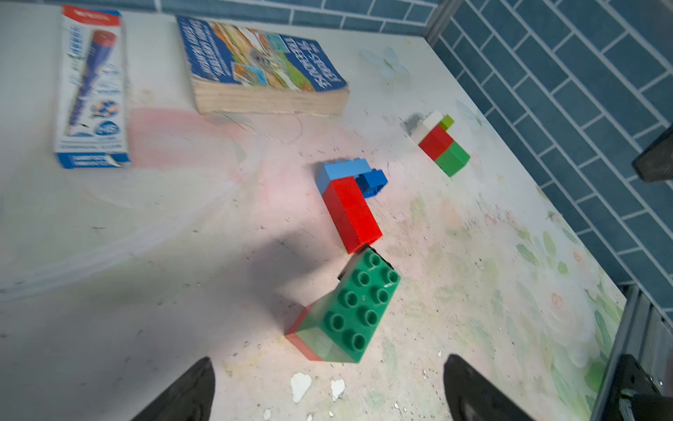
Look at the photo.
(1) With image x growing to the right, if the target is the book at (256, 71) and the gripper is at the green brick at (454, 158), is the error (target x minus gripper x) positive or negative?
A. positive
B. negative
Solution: B
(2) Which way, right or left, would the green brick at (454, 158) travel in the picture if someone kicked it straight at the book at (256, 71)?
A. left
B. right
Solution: A
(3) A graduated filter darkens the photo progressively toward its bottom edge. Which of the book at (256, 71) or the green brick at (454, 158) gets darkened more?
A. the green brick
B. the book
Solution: A
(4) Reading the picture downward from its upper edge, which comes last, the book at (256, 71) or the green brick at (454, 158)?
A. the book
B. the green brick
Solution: B
